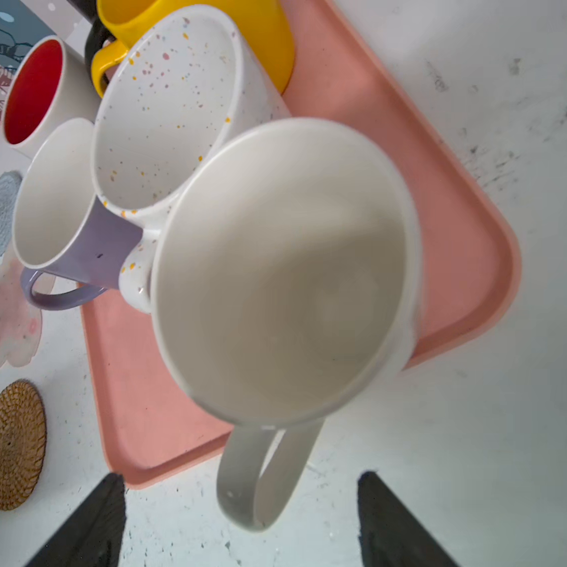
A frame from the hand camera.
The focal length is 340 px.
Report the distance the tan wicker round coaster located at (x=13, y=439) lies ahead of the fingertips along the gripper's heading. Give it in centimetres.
16.9
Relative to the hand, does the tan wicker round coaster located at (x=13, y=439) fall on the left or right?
left
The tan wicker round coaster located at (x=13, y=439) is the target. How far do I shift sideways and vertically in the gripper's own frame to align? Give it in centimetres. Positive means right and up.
(-21.3, -17.1)
